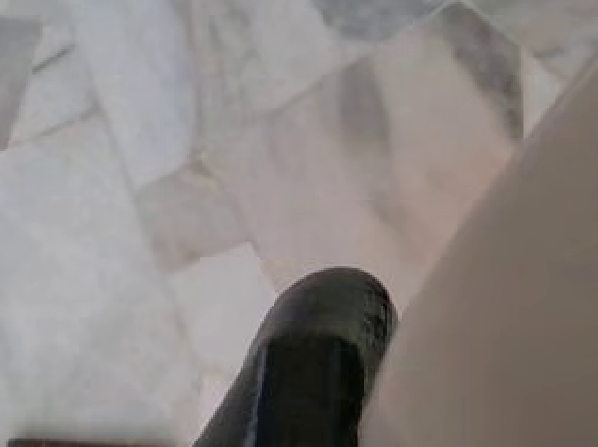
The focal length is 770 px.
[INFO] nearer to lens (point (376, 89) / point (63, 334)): point (63, 334)
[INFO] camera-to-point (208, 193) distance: 88.9 cm
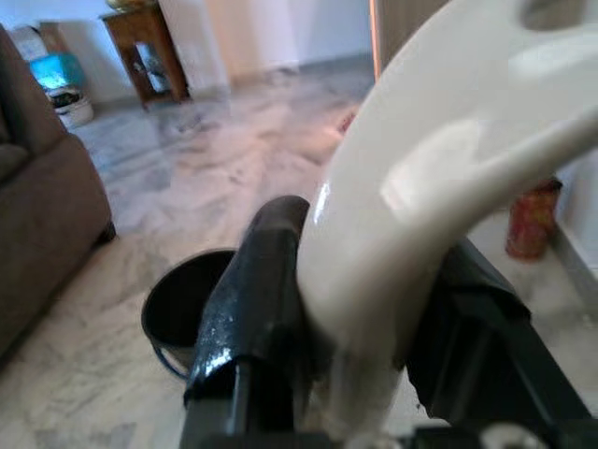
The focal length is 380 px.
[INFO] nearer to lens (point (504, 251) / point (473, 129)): point (473, 129)
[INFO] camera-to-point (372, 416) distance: 7.9 cm
